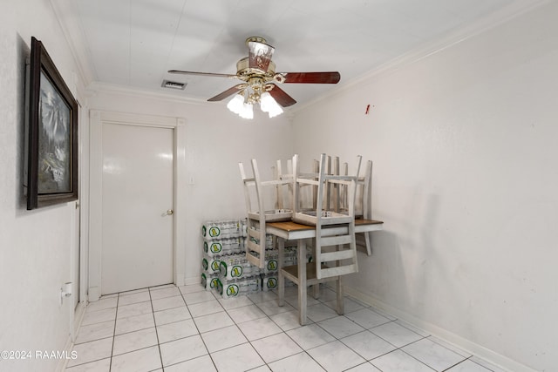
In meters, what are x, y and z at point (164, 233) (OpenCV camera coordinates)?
(-1.48, 0.62, 3.66)

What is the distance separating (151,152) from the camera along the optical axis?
359 centimetres

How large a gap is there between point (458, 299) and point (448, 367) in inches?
19.5

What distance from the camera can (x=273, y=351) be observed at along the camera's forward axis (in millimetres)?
2162

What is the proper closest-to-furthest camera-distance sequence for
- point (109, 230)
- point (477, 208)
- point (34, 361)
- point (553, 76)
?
point (34, 361) → point (553, 76) → point (477, 208) → point (109, 230)

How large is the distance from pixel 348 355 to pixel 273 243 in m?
1.44

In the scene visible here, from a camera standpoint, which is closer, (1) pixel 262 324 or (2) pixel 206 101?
(1) pixel 262 324

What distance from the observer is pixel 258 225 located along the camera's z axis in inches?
108

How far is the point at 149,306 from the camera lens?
9.90ft

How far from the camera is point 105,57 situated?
260 centimetres

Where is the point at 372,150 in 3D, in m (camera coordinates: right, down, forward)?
(1.00, -0.38, 3.01)

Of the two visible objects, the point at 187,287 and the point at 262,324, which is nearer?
the point at 262,324

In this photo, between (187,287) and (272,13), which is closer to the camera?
(272,13)

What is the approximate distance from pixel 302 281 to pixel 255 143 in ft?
7.35

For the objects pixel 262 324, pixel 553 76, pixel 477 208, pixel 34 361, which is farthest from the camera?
pixel 262 324

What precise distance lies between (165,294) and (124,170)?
1.57 metres

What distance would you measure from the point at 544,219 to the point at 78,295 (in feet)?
13.2

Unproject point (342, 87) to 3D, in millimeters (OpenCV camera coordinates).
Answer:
(745, -1161, 3338)

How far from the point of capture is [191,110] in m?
3.72

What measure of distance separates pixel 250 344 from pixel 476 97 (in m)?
2.57

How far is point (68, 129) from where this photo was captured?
1.93m

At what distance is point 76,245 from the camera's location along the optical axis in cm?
288

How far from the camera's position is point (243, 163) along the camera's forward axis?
4.07 m
